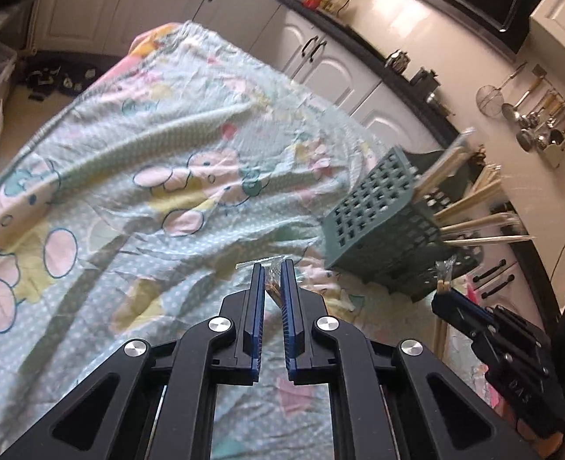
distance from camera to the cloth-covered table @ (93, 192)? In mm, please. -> 163 millimeters
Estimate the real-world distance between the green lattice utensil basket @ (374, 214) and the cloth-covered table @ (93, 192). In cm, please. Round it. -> 24 centimeters
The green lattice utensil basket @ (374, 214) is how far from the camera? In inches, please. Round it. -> 9 inches
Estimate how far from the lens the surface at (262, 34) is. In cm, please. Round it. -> 126 centimeters
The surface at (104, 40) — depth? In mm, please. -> 856 millimeters
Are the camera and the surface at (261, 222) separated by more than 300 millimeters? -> no
